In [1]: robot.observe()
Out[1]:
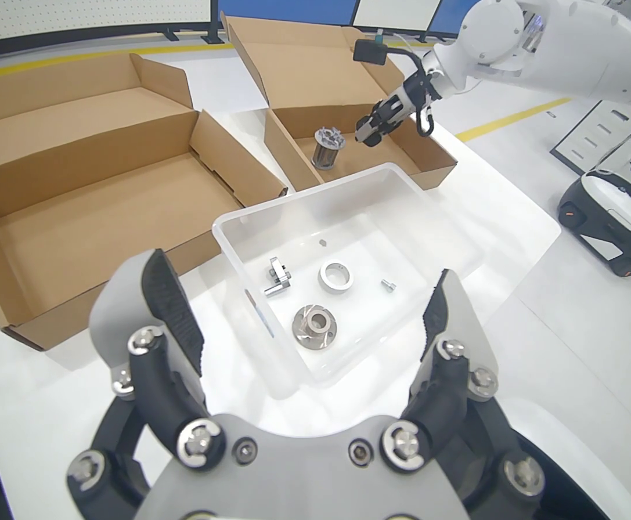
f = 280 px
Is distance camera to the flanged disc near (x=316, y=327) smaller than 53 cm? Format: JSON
{"value": true}
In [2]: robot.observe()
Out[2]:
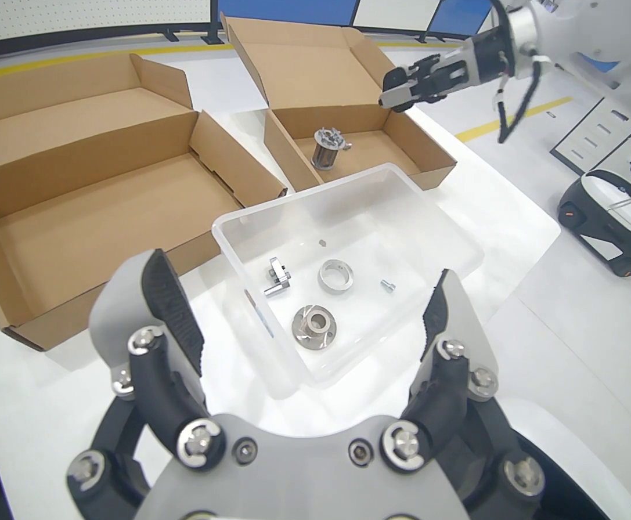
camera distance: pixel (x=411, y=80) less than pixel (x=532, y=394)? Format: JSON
{"value": true}
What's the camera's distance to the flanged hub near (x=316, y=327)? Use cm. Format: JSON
{"value_cm": 35.7}
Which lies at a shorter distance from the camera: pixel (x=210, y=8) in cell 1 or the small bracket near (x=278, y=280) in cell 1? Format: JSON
{"value": "small bracket near (x=278, y=280) in cell 1"}
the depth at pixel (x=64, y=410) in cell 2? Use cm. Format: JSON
{"value_cm": 24.0}
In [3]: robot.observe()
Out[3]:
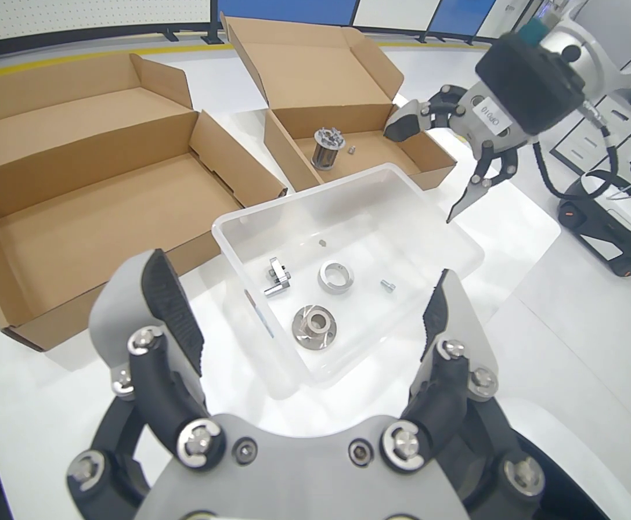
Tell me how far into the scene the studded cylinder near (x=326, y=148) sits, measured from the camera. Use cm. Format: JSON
{"value_cm": 48.4}
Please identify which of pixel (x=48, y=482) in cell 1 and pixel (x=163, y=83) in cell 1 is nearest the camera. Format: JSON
{"value": "pixel (x=48, y=482) in cell 1"}
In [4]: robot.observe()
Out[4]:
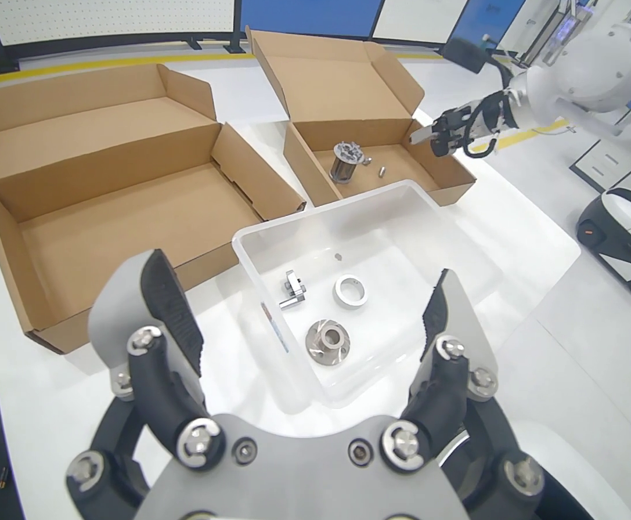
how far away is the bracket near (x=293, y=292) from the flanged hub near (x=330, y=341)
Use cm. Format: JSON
{"value_cm": 7.8}
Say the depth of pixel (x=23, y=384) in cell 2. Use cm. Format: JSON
{"value_cm": 23.9}
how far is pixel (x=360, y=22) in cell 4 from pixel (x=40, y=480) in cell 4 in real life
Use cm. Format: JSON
{"value_cm": 324.9}
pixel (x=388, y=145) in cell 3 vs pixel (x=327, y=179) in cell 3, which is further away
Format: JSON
{"value": "pixel (x=388, y=145) in cell 3"}
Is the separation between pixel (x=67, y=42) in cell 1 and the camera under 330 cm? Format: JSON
{"value": true}
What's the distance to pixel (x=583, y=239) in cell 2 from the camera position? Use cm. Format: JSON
{"value_cm": 178.8}
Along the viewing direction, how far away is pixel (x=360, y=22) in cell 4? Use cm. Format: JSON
{"value_cm": 239.8}
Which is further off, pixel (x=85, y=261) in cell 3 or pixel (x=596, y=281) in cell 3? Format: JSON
{"value": "pixel (x=596, y=281) in cell 3"}
